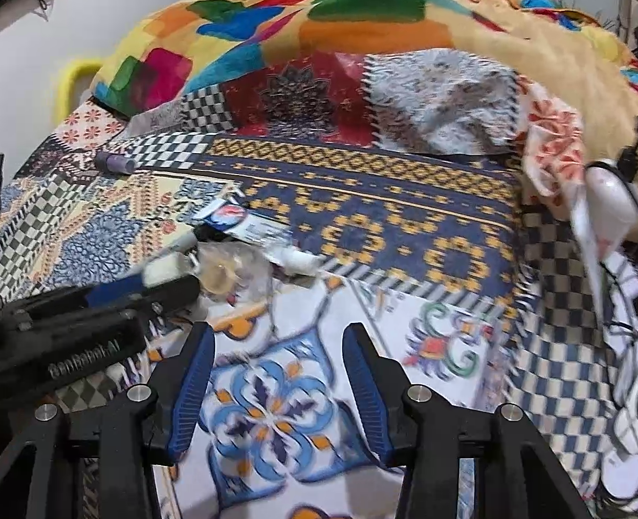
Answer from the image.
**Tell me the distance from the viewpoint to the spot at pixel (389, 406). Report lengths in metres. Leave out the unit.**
0.077

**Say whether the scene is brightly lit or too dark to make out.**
Brightly lit

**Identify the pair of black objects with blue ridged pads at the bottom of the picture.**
They are the jaws of a gripper.

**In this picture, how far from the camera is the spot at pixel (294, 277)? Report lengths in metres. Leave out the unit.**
0.208

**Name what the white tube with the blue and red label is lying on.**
A patchwork-patterned bedspread

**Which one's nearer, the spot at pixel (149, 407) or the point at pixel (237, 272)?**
spot at pixel (149, 407)

